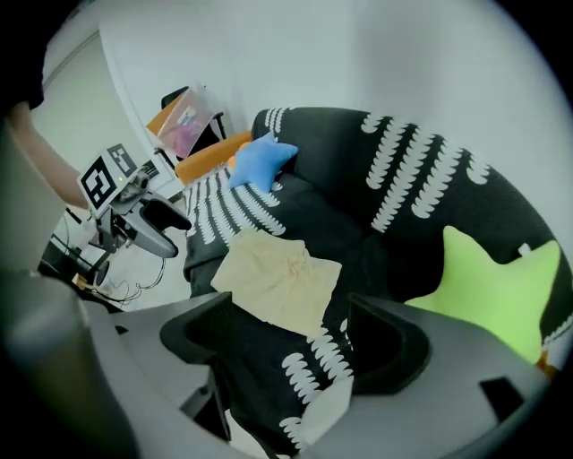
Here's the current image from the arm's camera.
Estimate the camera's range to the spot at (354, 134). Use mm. 276 mm
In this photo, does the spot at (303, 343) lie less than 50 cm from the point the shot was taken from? Yes
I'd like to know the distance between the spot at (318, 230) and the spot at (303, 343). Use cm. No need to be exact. 27 cm
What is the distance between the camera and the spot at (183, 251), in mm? 899 mm
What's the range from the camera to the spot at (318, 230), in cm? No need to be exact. 37 cm
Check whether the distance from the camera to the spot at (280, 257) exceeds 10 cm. Yes
